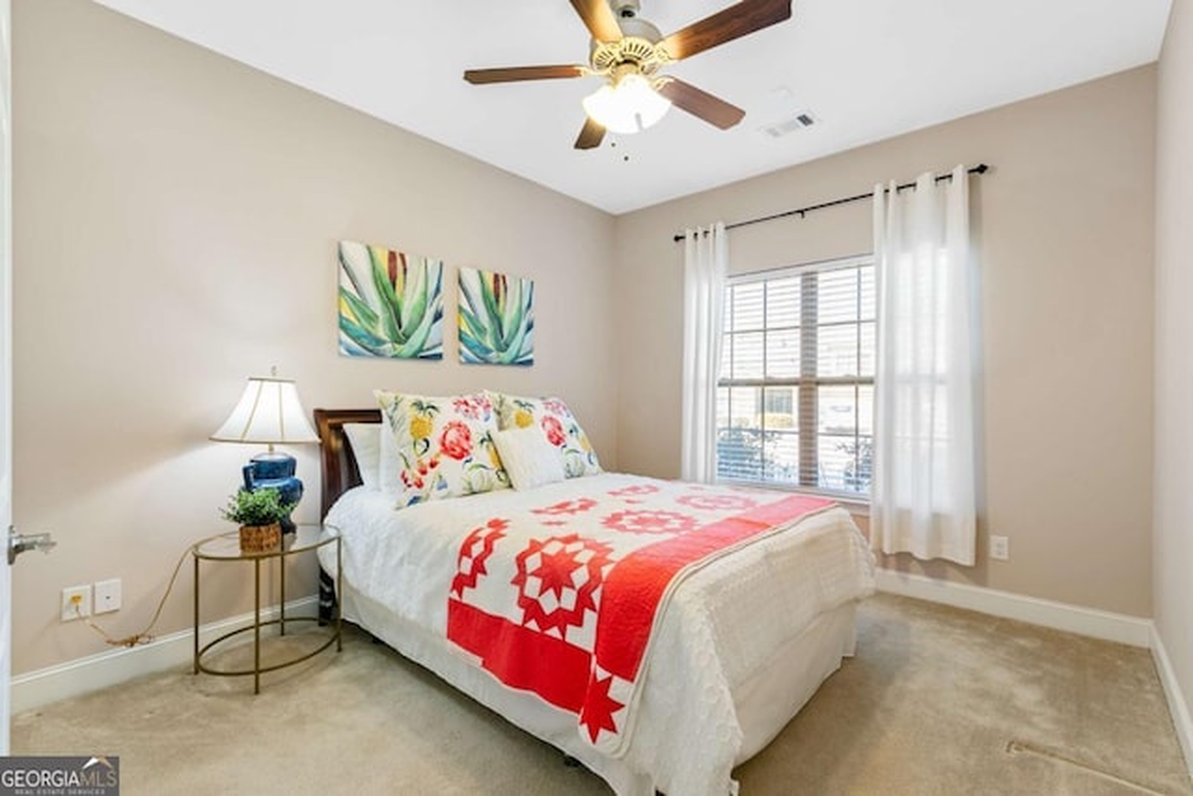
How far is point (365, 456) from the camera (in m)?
2.707
